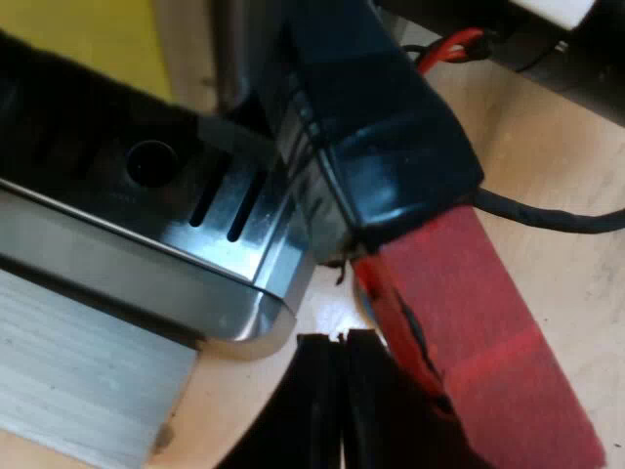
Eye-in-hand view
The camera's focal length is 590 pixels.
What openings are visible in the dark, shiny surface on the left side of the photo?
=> A round hole and narrow slots
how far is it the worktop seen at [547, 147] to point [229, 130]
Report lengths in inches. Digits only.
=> 7.3
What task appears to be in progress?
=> Unclear; possibly handling a taped object beside a metal casing
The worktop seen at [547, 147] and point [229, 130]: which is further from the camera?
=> worktop seen at [547, 147]
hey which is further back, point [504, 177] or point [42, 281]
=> point [504, 177]
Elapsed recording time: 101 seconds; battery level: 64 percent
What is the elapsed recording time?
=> The elapsed recording time is 101 seconds.
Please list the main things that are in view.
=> Metal casing, flat metal strip, black and red taped piece, cables, light wooden surface
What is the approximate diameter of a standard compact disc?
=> About 12 centimetres
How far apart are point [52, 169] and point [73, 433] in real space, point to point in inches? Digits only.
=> 3.7
